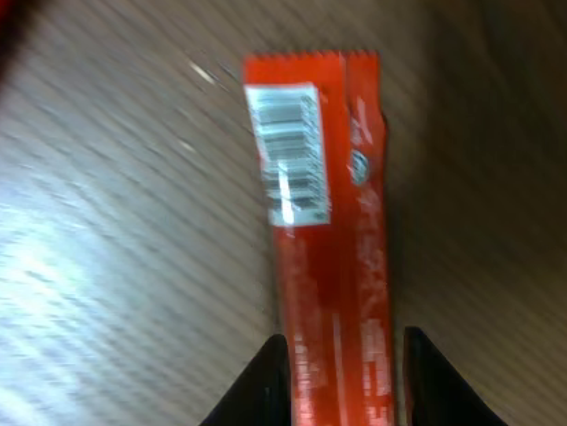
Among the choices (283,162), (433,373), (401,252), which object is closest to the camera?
(433,373)

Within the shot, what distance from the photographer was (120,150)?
0.111 m

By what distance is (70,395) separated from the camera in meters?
0.122

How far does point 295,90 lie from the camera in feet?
0.318

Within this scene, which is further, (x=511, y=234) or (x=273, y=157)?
(x=511, y=234)

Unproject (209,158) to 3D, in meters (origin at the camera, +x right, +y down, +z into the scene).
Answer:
(-0.018, -0.013, 0.113)

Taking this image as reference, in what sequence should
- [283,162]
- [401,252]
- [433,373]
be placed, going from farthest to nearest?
1. [401,252]
2. [283,162]
3. [433,373]

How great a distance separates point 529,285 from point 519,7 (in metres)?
0.079

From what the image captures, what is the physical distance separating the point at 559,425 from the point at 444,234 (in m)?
0.080

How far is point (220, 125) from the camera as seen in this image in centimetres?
11.1

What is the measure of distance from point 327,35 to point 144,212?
0.206 ft

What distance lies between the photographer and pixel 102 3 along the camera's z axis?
10.4cm

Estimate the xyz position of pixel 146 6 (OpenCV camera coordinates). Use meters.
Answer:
(-0.031, -0.047, 0.105)

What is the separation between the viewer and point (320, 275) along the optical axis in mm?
105

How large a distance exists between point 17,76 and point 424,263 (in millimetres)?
110

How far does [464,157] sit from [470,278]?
0.035 meters

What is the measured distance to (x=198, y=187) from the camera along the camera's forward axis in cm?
11.4

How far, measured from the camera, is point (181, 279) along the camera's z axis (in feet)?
0.387

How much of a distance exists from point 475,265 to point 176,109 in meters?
0.092

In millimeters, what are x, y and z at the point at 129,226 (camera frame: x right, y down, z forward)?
(-37, 3, 115)

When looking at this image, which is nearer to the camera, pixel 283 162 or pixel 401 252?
pixel 283 162

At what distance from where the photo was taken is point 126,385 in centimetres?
12.2
